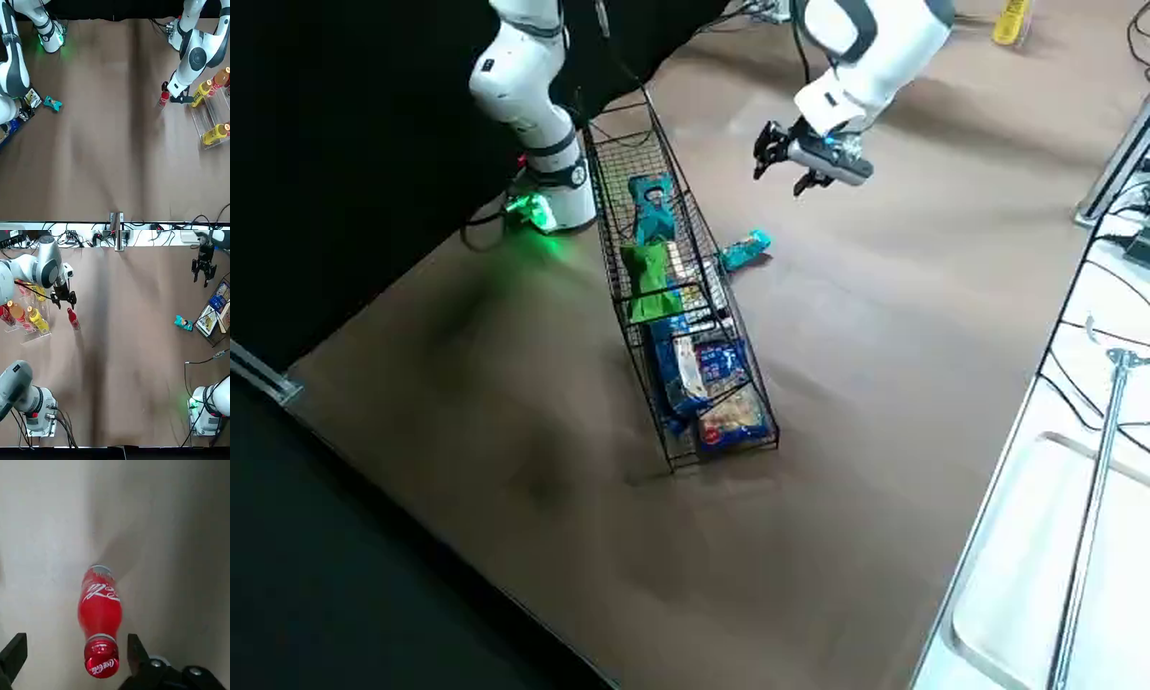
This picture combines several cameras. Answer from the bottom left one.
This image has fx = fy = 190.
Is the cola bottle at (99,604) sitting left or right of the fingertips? right
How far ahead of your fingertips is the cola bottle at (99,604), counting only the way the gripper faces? 4 centimetres
